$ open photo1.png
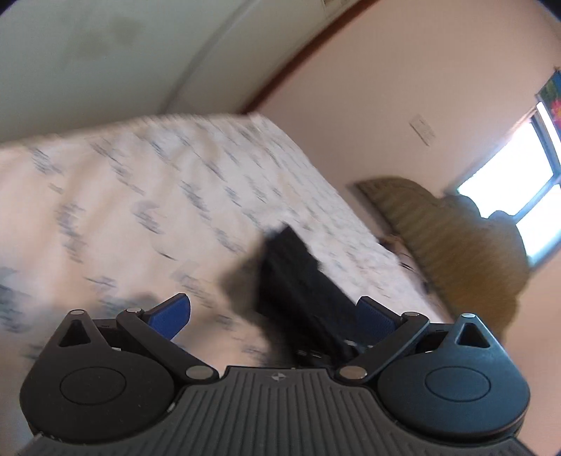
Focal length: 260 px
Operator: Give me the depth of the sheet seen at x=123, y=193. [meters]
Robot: Approximately 0.191 m
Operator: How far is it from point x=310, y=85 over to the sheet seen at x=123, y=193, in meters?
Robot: Approximately 1.397 m
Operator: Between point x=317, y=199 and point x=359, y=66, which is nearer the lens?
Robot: Point x=317, y=199
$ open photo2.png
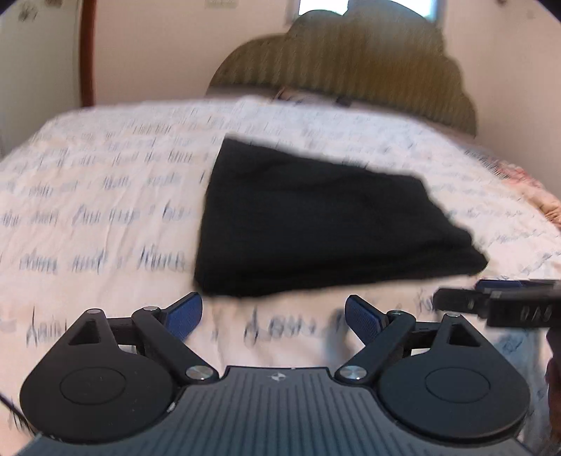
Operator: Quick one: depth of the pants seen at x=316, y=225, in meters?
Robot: Approximately 0.199 m
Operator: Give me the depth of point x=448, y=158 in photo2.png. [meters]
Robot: Approximately 0.483 m
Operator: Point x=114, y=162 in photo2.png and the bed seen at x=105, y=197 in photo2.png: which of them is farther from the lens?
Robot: Point x=114, y=162 in photo2.png
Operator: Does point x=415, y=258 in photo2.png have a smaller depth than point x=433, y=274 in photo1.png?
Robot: Yes
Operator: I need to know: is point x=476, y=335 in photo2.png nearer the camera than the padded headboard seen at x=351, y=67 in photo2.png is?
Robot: Yes
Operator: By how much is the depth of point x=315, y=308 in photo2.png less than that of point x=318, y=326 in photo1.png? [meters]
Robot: 0.052 m
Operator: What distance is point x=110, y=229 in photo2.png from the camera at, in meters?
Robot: Approximately 0.190 m
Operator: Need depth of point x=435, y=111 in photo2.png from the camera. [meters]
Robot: Approximately 1.375 m
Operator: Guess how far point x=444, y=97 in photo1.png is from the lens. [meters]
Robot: Approximately 1.082 m
